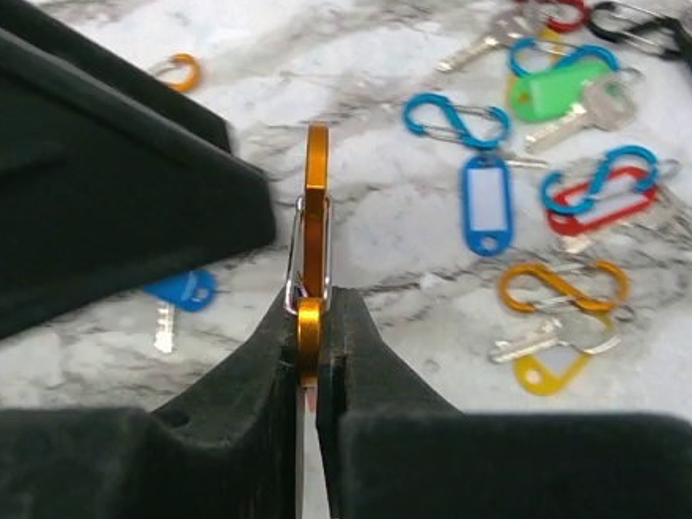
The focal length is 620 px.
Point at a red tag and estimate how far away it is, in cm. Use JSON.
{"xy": [612, 208], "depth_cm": 26.6}
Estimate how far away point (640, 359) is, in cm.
24.7
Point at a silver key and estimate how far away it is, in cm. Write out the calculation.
Location: (607, 109)
Edges: (526, 138), (628, 94)
Apparent span = √((628 − 526)² + (138 − 94)²) = 111 px
Real span ≈ 5.0 cm
Depth = focal length × real span ÷ apparent span = 620 × 5.0 ÷ 111 = 27.9 cm
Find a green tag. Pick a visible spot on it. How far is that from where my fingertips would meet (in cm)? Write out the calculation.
Where the fingertips would meet: pixel (318, 299), depth ≈ 14.9 cm
Green tag: pixel (544, 95), depth ≈ 28.5 cm
Ahead = object depth − fingertip depth = 28.5 − 14.9 = 13.6 cm
Right of the fingertips ≈ 9.8 cm
Down from the fingertips ≈ -7.7 cm
Total distance = √(ahead² + right² + down²) = √(13.6² + 9.8² + (-7.7)²) = 18.4 cm
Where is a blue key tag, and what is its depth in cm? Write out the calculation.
Location: (486, 180)
Edges: (485, 154), (489, 255)
Apparent span = √((489 − 485)² + (255 − 154)²) = 101 px
Real span ≈ 4.8 cm
Depth = focal length × real span ÷ apparent span = 620 × 4.8 ÷ 101 = 29.5 cm
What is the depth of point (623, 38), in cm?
29.0
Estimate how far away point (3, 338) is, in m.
0.090
